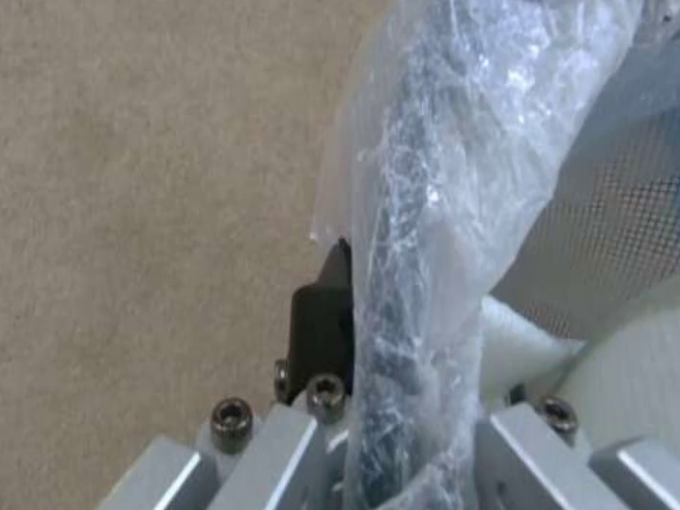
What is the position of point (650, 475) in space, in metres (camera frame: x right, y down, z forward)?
(0.050, 0.027, 0.076)

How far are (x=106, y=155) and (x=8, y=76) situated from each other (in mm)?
127

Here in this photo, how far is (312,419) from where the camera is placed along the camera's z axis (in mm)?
89

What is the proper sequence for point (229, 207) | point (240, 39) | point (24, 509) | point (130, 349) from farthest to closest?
point (240, 39)
point (229, 207)
point (130, 349)
point (24, 509)

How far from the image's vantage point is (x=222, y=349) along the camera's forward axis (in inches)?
17.18

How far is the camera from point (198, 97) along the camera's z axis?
1.739 feet

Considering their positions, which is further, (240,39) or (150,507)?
(240,39)

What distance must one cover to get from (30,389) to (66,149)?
18.8 centimetres

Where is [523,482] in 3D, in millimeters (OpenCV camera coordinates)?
(31, 29, 80)

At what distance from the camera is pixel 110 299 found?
16.75 inches

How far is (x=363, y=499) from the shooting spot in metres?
0.092

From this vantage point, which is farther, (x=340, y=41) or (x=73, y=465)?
(x=340, y=41)

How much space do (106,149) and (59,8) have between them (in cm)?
16.2

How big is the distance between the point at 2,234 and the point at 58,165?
0.073 metres

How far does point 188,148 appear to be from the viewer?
0.505m

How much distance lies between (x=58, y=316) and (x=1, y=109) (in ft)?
0.622

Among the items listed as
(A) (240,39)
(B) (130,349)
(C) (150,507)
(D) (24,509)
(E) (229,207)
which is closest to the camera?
(C) (150,507)

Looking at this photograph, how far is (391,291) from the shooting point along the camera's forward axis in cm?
9.5

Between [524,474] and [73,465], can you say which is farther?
[73,465]

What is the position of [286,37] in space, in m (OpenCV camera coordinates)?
(-0.067, -0.204, 0.594)

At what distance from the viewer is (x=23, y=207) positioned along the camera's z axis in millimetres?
432

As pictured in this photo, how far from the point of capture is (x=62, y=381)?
15.32 inches

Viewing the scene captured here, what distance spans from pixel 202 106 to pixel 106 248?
6.43 inches
